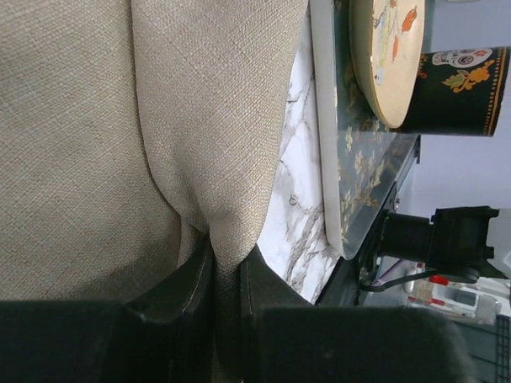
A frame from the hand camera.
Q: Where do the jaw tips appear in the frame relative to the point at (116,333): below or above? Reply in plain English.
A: In the frame, the jaw tips are above the point at (116,333).
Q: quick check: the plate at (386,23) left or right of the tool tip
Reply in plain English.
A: I'm going with right.
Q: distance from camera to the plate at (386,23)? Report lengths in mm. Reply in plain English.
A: Roughly 313mm from the viewpoint.
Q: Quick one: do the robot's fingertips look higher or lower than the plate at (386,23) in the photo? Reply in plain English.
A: In the photo, the robot's fingertips appear lower than the plate at (386,23).
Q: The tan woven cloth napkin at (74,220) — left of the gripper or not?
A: yep
